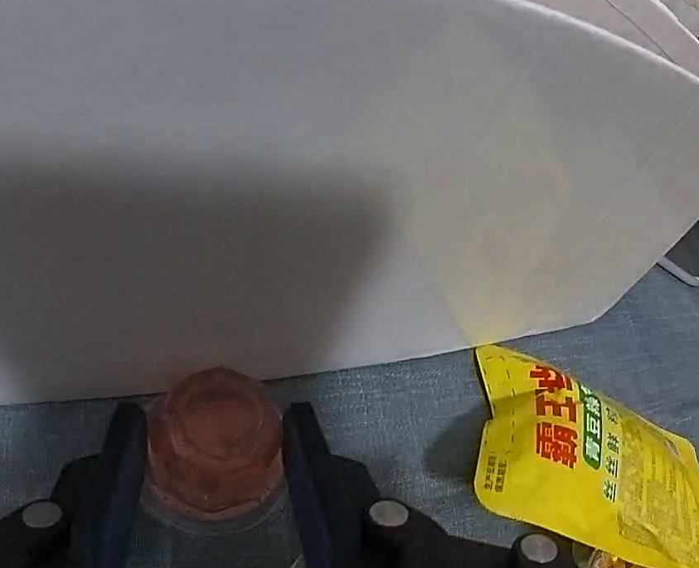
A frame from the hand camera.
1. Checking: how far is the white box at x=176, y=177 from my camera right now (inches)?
approximately 2.7 inches
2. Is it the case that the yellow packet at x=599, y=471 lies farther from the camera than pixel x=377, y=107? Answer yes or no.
yes
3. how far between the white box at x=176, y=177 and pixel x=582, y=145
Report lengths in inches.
approximately 3.1 inches
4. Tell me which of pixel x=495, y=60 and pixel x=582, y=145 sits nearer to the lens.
pixel x=495, y=60
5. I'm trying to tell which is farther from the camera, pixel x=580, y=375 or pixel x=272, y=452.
pixel x=580, y=375
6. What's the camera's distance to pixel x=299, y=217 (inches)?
approximately 3.4 inches
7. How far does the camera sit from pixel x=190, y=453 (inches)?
approximately 4.1 inches
